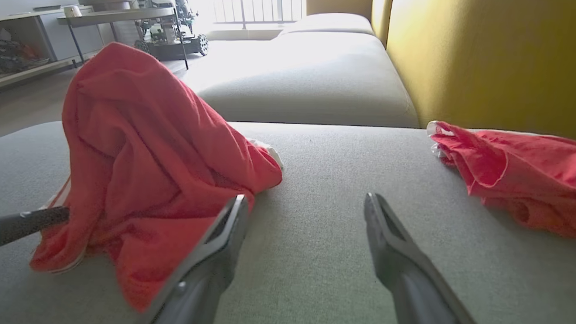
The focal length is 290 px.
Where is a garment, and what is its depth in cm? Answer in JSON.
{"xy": [148, 166], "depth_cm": 20.6}
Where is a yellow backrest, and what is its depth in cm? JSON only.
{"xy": [511, 31], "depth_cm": 46.4}
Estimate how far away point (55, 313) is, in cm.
19.7
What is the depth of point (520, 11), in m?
0.45
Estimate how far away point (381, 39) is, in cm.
160.9
